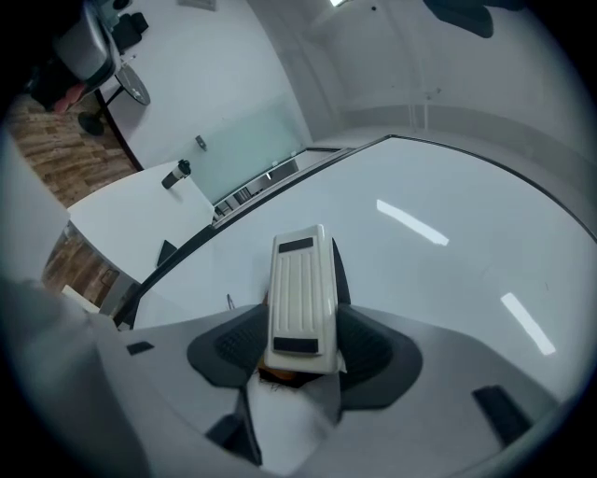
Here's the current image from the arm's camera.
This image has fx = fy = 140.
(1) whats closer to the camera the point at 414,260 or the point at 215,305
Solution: the point at 414,260
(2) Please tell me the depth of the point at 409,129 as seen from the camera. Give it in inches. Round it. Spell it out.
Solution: forty-nine inches
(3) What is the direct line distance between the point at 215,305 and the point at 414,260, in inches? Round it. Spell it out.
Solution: nine inches
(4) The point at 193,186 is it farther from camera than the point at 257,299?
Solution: yes
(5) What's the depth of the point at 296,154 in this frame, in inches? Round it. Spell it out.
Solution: seventy-eight inches
